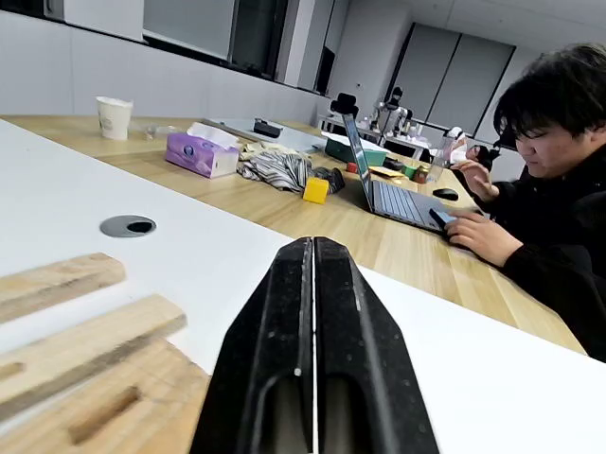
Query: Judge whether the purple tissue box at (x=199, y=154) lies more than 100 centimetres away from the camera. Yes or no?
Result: no
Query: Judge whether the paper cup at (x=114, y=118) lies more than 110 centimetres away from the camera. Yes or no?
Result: no
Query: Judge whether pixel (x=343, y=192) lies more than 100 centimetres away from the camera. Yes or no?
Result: no
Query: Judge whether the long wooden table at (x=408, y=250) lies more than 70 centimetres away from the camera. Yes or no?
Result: no
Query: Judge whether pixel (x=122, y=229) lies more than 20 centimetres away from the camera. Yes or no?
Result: yes
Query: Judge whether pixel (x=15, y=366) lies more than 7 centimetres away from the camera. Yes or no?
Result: yes
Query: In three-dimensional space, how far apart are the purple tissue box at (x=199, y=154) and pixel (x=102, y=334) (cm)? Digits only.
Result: 47.7
